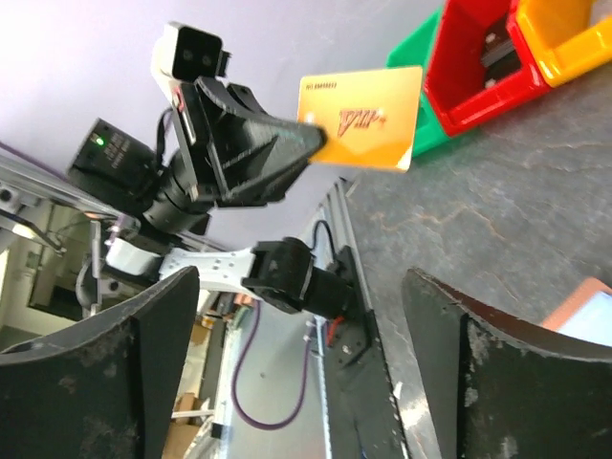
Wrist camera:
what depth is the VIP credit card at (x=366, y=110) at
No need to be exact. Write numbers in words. Two hundred eleven millimetres
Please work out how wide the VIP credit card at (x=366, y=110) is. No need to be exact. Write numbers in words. Fifty-three millimetres
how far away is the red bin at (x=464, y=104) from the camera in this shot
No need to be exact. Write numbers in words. Three hundred ninety-nine millimetres
